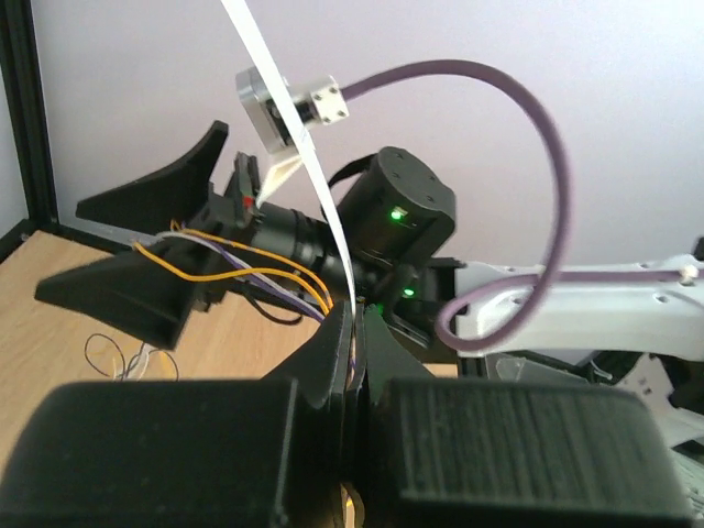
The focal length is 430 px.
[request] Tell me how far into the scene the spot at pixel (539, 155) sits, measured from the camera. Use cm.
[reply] Approximately 57 cm.
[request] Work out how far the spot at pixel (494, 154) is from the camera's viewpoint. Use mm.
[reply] About 577 mm.
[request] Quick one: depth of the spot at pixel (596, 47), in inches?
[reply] About 19 in.
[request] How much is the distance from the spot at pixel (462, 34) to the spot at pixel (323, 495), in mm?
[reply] About 531 mm apart.
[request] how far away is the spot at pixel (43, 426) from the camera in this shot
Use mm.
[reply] Depth: 33 mm.
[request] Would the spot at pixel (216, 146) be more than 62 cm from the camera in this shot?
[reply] No.
